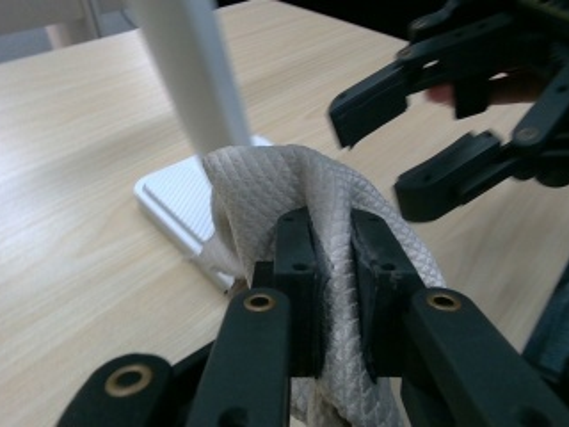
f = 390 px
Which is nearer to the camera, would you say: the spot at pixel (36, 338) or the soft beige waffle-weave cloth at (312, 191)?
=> It looks like the soft beige waffle-weave cloth at (312, 191) is nearer.
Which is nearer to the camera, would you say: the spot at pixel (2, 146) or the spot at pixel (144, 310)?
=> It looks like the spot at pixel (144, 310) is nearer.
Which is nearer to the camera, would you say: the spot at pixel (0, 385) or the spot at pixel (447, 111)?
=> It looks like the spot at pixel (0, 385) is nearer.
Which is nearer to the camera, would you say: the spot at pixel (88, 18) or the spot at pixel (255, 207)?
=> It looks like the spot at pixel (255, 207) is nearer.
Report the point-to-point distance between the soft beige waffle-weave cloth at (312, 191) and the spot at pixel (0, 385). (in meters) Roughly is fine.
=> About 0.20 m apart.
